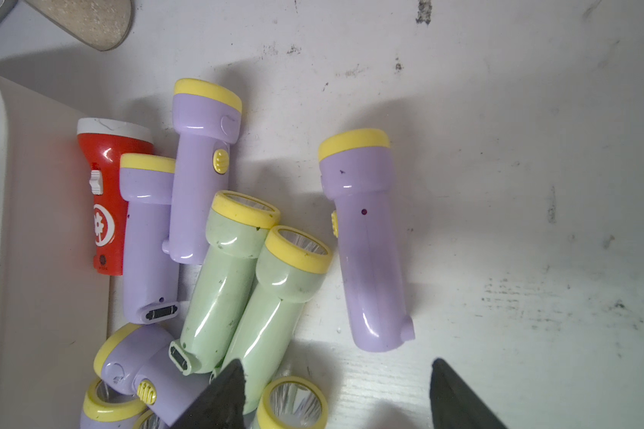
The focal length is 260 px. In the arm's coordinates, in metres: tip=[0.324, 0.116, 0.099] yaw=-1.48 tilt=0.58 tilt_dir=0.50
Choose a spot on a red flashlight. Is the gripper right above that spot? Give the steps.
Red flashlight: at (109, 138)
Going straight down, the gripper lands at: (363, 327)
Error right in the image ≈ -0.193 m
Error up in the image ≈ 0.119 m
Image right, in the arm's axes = (cos(yaw), sin(yaw)) = (cos(-1.48), sin(-1.48)) = (0.091, -0.996)
Image up, in the arm's axes = (-sin(yaw), cos(yaw)) = (0.996, 0.091)
Move = error right · image right + error up · image up = -0.193 · (0.091, -0.996) + 0.119 · (0.996, 0.091) = (0.101, 0.203) m
Target = tip + move = (0.324, 0.116) + (0.101, 0.203) = (0.425, 0.319) m
Distance to move = √(0.101² + 0.203²) = 0.227 m
Lined up (within 0.02 m)? 0.227 ≥ 0.02, so no
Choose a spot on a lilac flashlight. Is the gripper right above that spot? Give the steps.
Lilac flashlight: at (356, 161)
Going straight down, the gripper lands at: (363, 327)
Error right in the image ≈ -0.002 m
Error up in the image ≈ 0.088 m
Image right, in the arm's axes = (cos(yaw), sin(yaw)) = (cos(-1.48), sin(-1.48)) = (0.091, -0.996)
Image up, in the arm's axes = (-sin(yaw), cos(yaw)) = (0.996, 0.091)
Move = error right · image right + error up · image up = -0.002 · (0.091, -0.996) + 0.088 · (0.996, 0.091) = (0.087, 0.010) m
Target = tip + move = (0.324, 0.116) + (0.087, 0.010) = (0.411, 0.126) m
Distance to move = √(0.087² + 0.010²) = 0.088 m
Lined up (within 0.02 m)? 0.088 ≥ 0.02, so no
